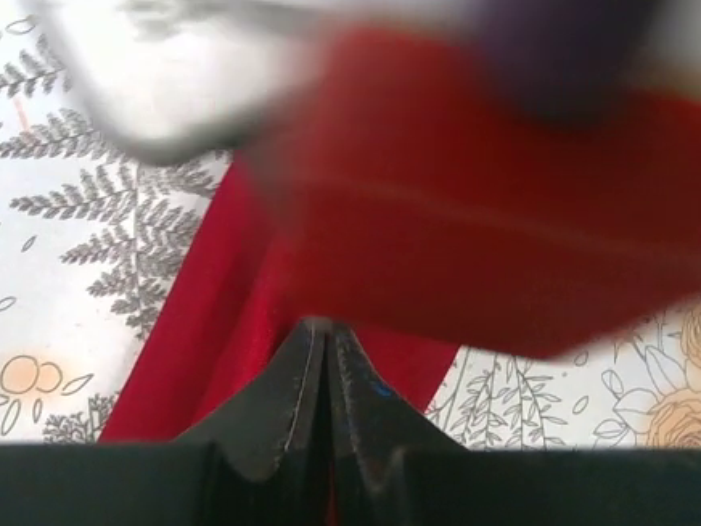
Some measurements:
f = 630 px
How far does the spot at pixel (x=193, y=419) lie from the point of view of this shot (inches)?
~7.2 inches.
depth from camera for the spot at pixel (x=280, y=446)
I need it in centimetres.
~7.6 centimetres.
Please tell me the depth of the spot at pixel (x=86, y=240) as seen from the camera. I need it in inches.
~7.1 inches.
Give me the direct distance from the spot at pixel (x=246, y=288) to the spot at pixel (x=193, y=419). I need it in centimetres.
~4.1 centimetres.
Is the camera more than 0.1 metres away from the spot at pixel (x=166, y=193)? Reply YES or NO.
YES.
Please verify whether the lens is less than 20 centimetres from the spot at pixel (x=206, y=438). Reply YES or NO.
YES.
